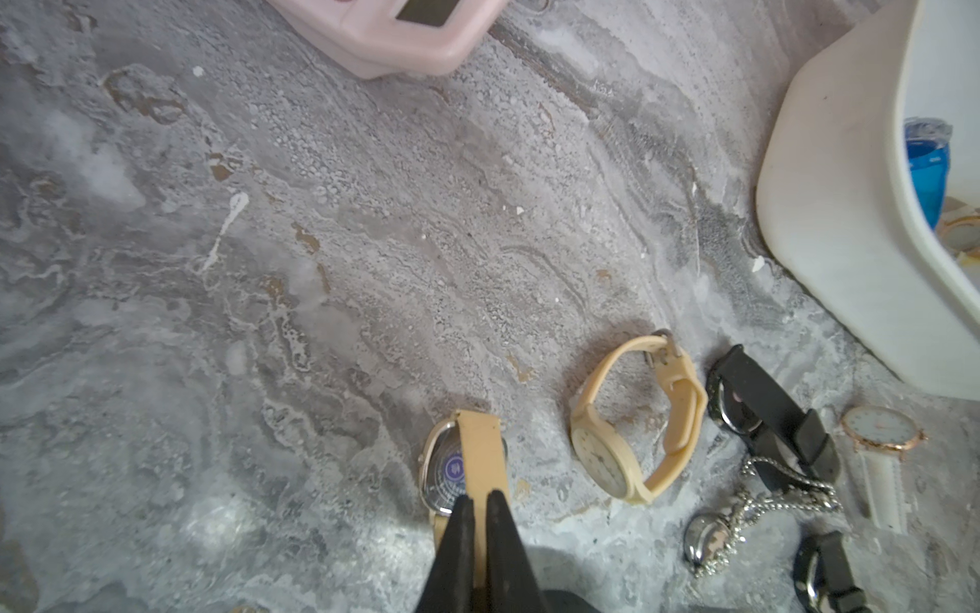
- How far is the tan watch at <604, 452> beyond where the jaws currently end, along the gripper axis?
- approximately 1.3 inches
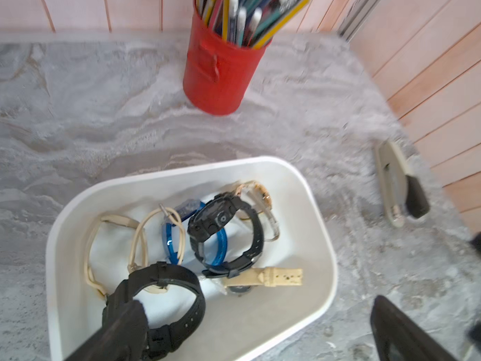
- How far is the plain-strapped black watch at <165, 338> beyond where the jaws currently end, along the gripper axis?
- approximately 2.4 inches
